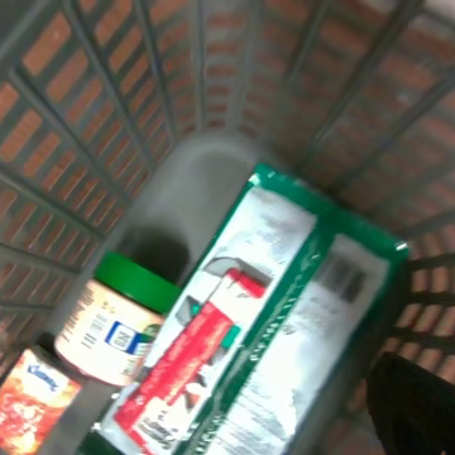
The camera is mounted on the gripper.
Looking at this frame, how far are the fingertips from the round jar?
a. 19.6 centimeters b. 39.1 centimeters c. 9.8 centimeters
a. 19.6 centimeters
